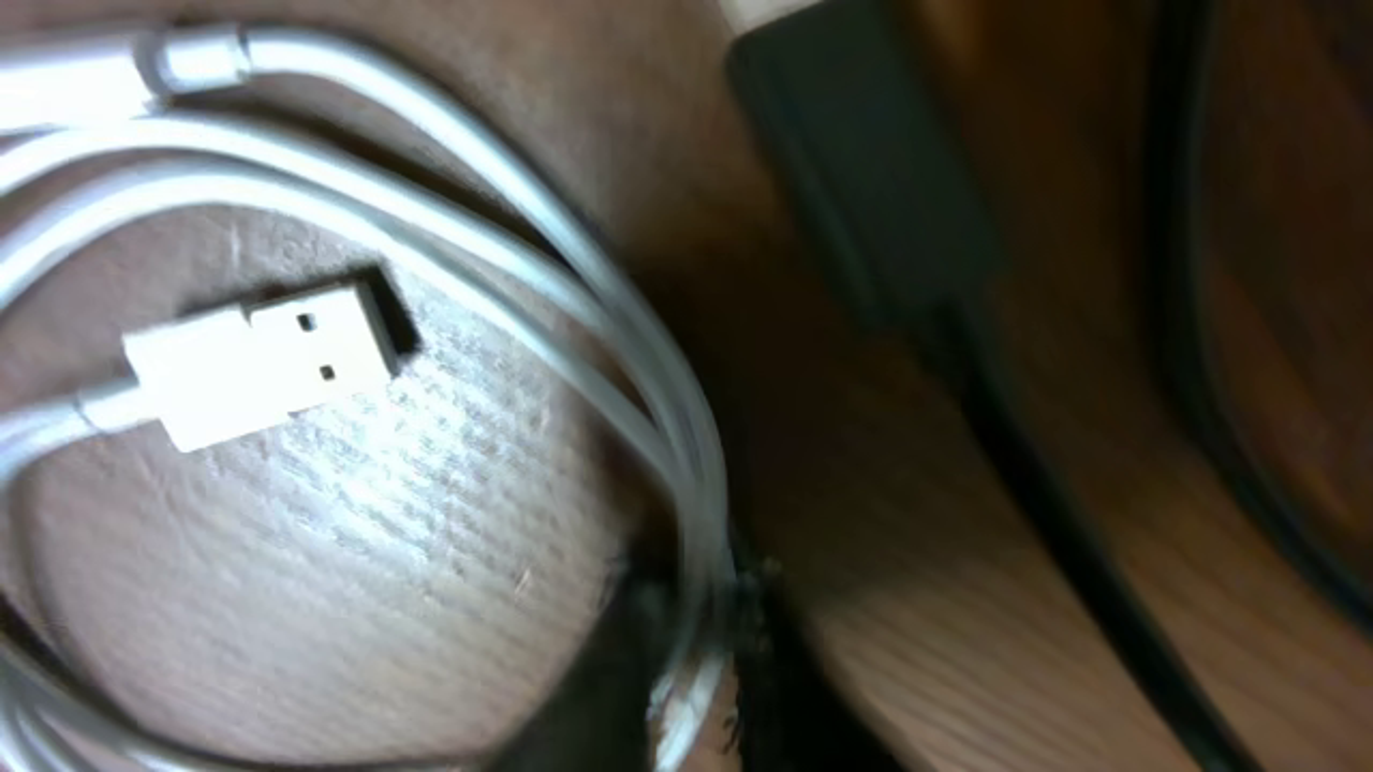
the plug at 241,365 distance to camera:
8.1 cm
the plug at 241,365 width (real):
1.4 cm
